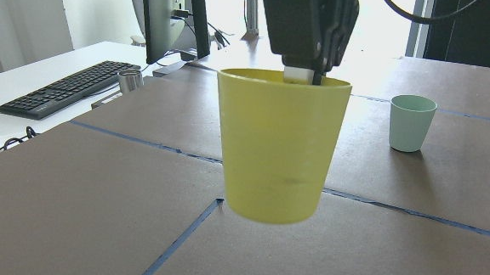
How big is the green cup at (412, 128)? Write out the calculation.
Physical size ≈ 9.9 cm
Edges: (411, 151), (414, 95)
Size in pixels = √((414 − 411)² + (151 − 95)²) = 56 px
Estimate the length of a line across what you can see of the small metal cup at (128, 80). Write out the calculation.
Physical size ≈ 5.3 cm
Edges: (119, 82), (142, 78)
Size in pixels = √((142 − 119)² + (82 − 78)²) = 23 px
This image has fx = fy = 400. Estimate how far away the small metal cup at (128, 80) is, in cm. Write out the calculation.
Distance from the camera = focal length × physical size / size in pixels = 400 × 5.3 / 23 = 92.2 cm
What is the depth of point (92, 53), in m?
1.467
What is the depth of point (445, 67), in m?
1.113
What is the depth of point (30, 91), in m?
1.131
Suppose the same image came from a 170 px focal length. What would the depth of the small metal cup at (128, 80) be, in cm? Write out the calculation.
Distance from the camera = focal length × physical size / size in pixels = 170 × 5.3 / 23 = 39.2 cm
